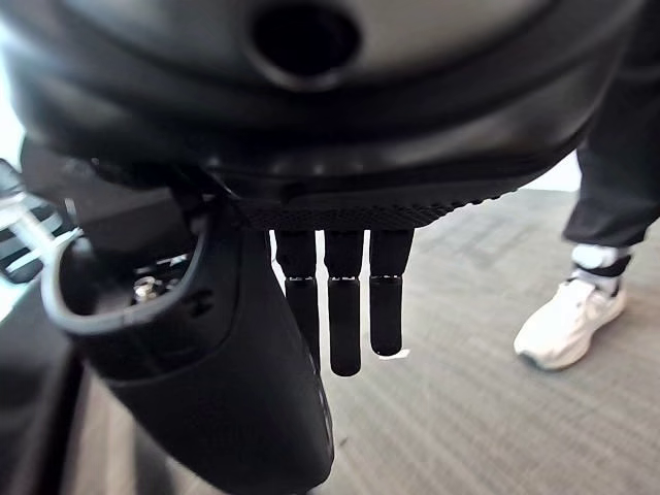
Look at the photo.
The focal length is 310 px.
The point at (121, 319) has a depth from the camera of 0.05 m.
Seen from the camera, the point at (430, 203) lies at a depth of 0.08 m.
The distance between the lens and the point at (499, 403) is 0.58 m.
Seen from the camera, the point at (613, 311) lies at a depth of 0.60 m.
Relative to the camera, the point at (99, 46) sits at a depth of 0.04 m.
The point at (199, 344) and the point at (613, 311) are 0.79 m apart.
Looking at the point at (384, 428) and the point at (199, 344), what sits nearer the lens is the point at (199, 344).
